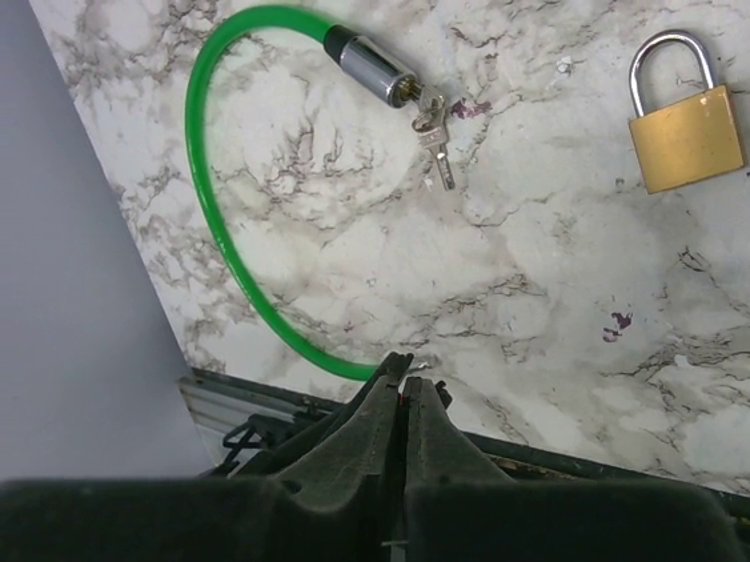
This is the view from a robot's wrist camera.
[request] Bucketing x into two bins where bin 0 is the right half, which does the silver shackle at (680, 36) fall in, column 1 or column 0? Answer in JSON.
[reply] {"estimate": "column 0"}
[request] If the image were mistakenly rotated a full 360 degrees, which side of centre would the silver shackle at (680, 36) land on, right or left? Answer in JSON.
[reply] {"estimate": "right"}
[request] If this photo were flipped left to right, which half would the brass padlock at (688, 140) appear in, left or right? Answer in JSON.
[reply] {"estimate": "left"}
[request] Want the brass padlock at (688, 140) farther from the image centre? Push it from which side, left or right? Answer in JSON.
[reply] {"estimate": "left"}
